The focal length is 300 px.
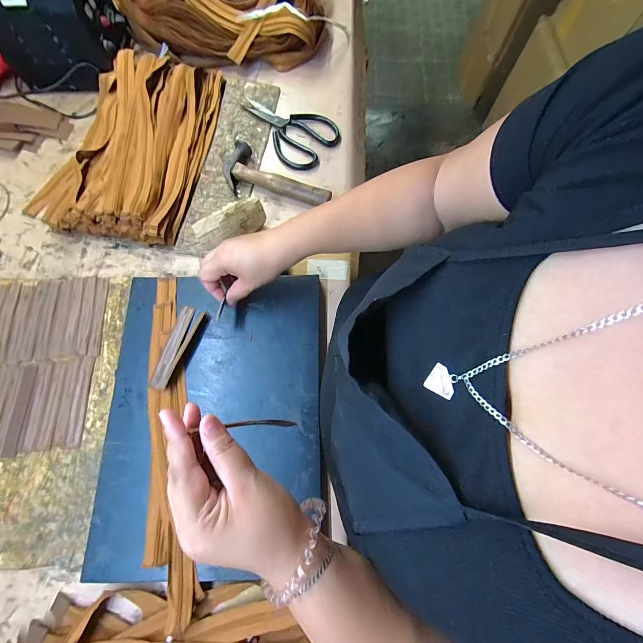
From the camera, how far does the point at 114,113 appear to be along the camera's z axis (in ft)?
1.795

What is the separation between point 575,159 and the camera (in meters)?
0.181

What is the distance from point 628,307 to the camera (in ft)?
0.502

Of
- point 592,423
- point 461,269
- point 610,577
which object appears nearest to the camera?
point 610,577

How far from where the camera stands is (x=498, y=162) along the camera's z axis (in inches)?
9.66

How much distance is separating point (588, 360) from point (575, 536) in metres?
0.086

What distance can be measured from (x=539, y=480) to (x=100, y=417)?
524 mm

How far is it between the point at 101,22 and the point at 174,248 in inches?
17.42

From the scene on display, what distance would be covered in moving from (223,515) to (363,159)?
0.626 m

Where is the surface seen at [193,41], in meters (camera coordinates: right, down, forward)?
(-0.250, -0.548, 0.591)

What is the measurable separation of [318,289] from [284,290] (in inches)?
2.14

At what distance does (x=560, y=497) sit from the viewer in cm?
15.4

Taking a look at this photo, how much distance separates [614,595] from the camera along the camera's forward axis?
13.0cm

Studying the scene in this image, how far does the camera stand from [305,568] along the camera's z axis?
21.6 cm

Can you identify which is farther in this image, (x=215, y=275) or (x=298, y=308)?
(x=298, y=308)

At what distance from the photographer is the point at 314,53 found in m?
0.611

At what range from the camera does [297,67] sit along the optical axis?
2.041 feet

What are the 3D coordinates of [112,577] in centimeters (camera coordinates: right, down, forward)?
(-25.3, 31.1, 36.6)

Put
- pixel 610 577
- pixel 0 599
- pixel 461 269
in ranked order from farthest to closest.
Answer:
pixel 0 599
pixel 461 269
pixel 610 577

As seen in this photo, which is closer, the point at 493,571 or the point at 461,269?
the point at 493,571

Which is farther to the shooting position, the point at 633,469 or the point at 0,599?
the point at 0,599

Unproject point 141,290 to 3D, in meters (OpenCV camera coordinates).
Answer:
(-0.283, -0.049, 0.476)

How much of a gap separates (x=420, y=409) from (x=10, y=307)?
0.623 meters
